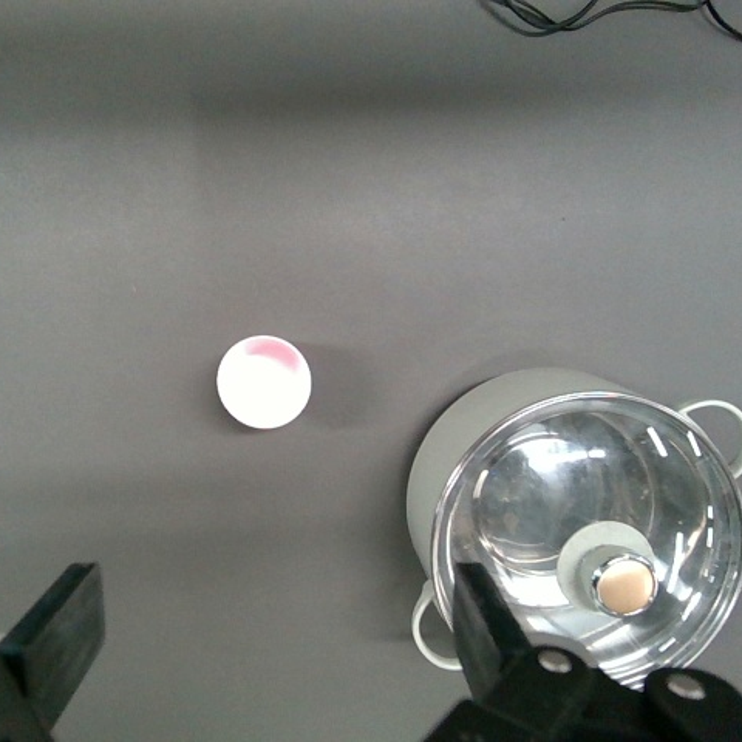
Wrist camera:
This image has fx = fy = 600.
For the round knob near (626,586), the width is 4.2cm.
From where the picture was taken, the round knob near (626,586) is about 39.5cm away.
